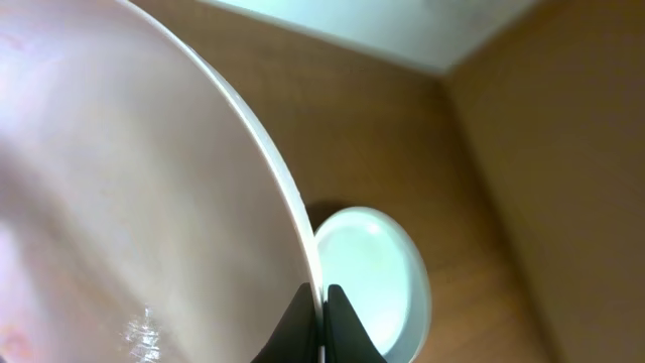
Would the gripper have to move left or right to meet the pale pink plate at column 132, row 192?
left

Report the distance the pale pink plate at column 132, row 192 lies ahead of the fingertips along the gripper's heading. Answer in cm.
3.3 cm

